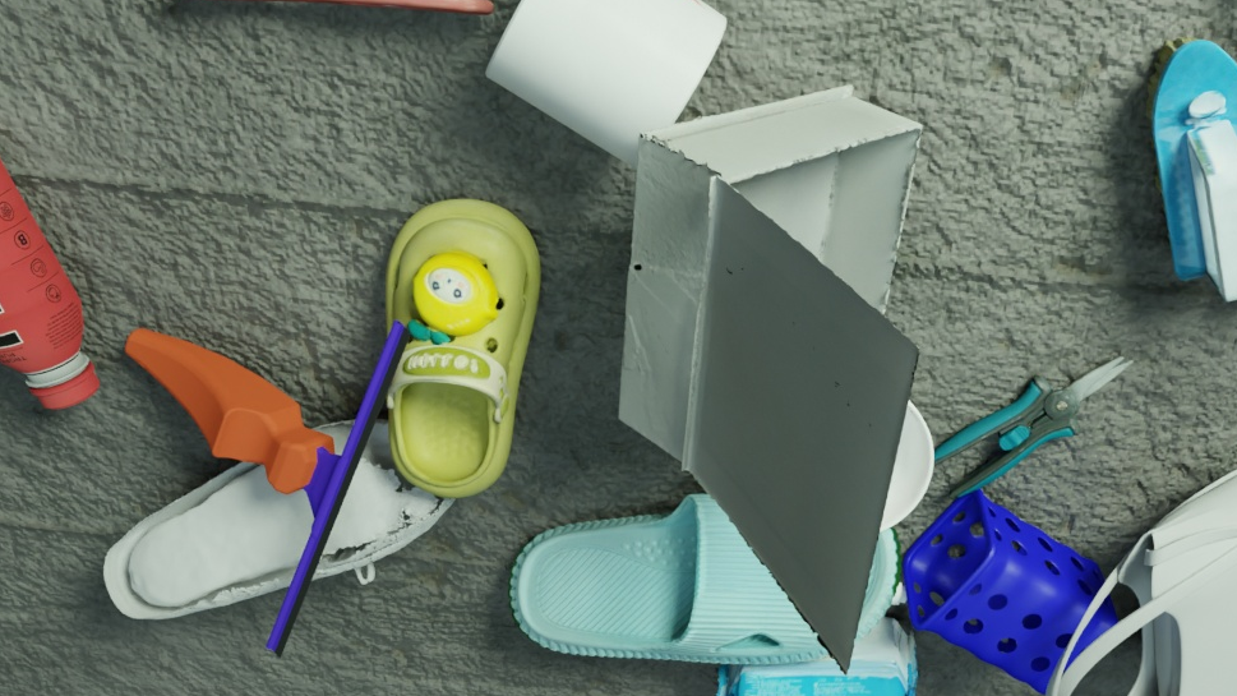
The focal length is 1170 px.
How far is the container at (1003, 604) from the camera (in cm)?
79.8
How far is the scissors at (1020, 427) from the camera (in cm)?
76.5
